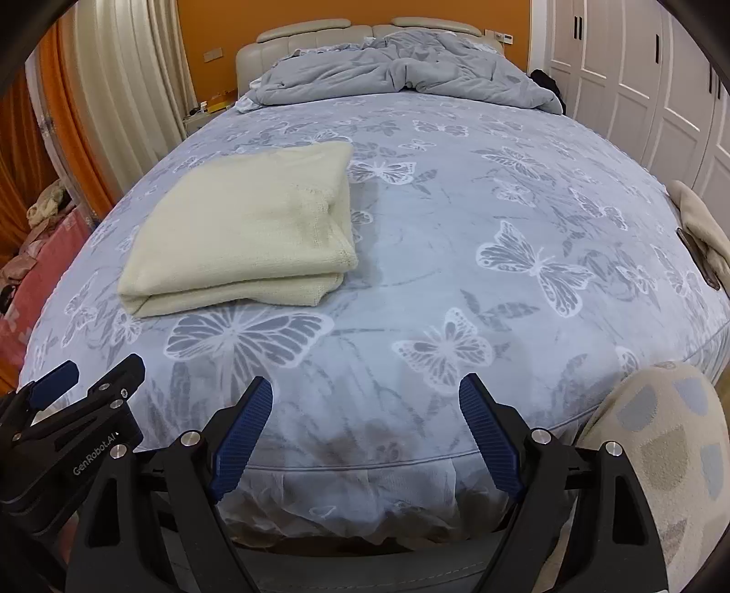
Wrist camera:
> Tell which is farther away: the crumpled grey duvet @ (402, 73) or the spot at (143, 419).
crumpled grey duvet @ (402, 73)
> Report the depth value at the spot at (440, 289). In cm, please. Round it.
24
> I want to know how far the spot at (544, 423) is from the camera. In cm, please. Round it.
16
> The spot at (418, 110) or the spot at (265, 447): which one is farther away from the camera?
spot at (418, 110)
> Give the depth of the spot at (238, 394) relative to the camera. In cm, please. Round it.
19
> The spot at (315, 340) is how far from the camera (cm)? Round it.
21
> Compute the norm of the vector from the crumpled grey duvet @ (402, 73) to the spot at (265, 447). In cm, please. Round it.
123
